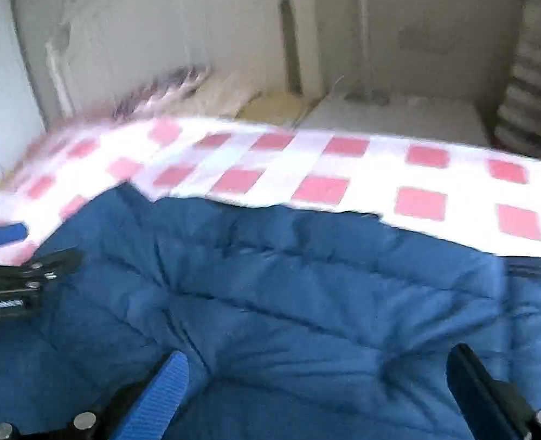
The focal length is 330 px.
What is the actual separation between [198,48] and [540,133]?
1226 mm

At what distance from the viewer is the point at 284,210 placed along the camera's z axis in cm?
25.5

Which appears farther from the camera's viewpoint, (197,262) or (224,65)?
(224,65)

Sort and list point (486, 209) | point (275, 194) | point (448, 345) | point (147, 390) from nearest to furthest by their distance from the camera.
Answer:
point (147, 390), point (448, 345), point (486, 209), point (275, 194)

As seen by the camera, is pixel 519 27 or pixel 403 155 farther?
pixel 519 27

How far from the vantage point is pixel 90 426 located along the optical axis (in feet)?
0.20

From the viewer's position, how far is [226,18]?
1103mm

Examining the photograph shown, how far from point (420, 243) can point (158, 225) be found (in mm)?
222

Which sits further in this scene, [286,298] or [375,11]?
[375,11]

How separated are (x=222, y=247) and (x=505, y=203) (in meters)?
0.31

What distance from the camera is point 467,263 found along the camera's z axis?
0.19 m

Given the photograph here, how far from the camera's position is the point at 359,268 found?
20.3 cm

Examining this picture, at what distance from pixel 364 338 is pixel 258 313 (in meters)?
0.06

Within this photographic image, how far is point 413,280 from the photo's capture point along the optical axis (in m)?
0.19

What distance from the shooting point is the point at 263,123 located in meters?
1.00

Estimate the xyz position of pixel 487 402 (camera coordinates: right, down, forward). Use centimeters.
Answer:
(5.5, 4.7, 6.4)

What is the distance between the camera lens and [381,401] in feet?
0.46

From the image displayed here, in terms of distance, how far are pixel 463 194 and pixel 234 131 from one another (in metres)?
0.39

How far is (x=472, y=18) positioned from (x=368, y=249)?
1.06 m

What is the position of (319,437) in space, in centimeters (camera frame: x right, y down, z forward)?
(2.0, 10.1, 13.3)

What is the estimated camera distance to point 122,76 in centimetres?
144.7

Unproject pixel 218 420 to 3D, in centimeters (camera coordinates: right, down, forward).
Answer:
(-3.0, 10.0, 14.7)

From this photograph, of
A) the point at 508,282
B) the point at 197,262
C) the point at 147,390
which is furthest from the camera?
the point at 197,262
